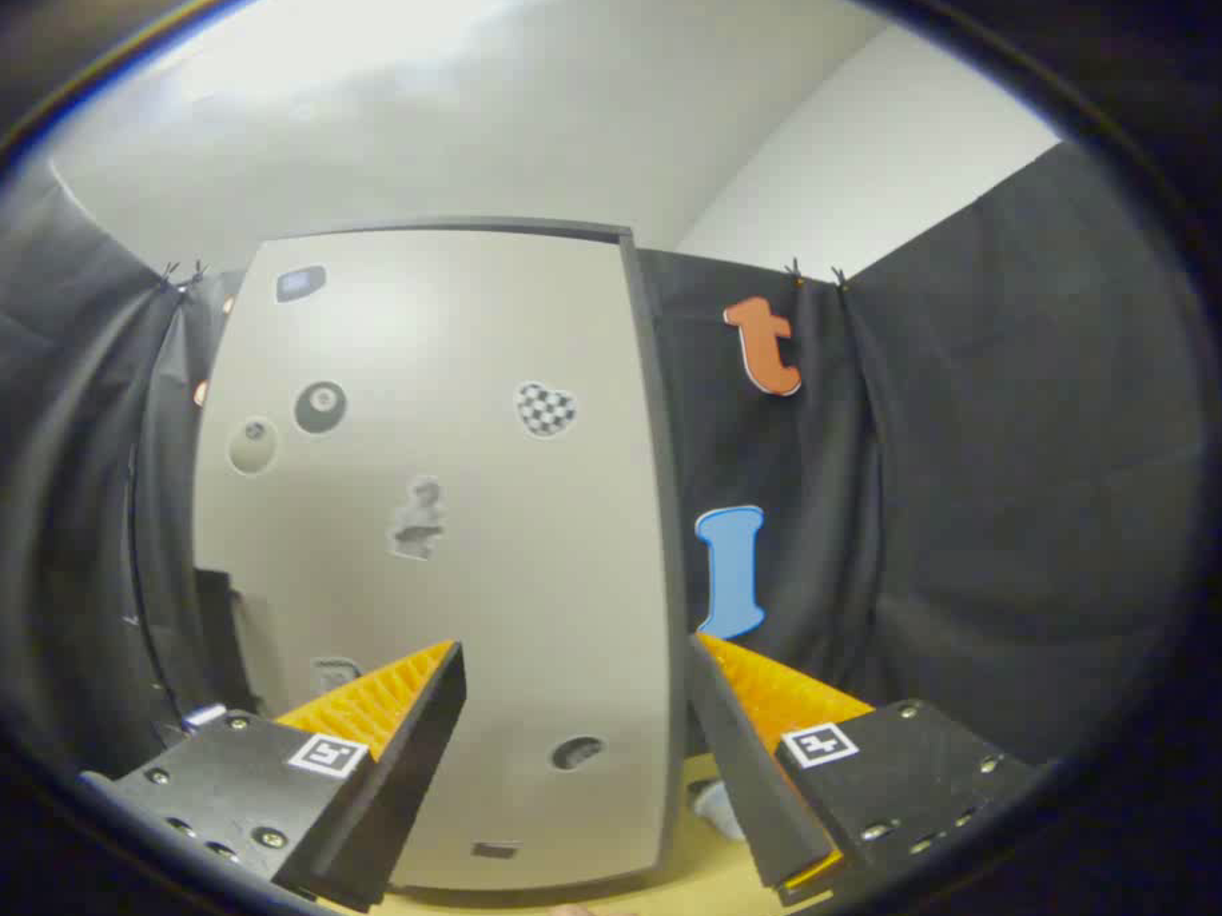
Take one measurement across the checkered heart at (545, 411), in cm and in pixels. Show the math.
Physical size ≈ 5.4 cm
Endpoints: (514, 401), (575, 421)
Size in the image = sqrt((575 - 514)^2 + (421 - 401)^2) = 64 px
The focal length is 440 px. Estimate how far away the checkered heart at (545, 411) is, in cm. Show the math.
Depth = focal length * physical size / size in the image = 440 * 5.4 / 64 = 37.1 cm
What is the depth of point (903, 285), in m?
0.770
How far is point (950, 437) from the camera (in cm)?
71.2
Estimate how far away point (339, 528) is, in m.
0.286
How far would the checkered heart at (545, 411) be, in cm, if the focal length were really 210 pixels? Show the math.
Depth = focal length * physical size / size in the image = 210 * 5.4 / 64 = 17.7 cm
